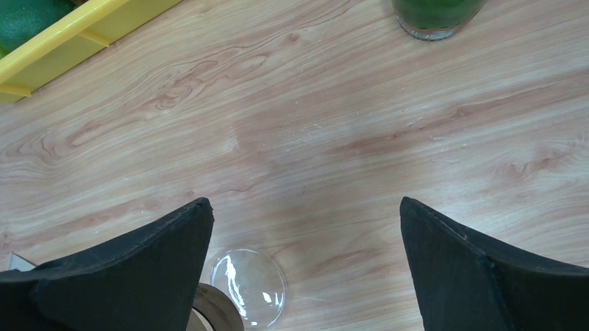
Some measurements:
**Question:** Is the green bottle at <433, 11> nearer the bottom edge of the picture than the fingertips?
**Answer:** No.

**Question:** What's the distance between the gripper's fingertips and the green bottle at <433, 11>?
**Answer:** Approximately 15.1 centimeters.

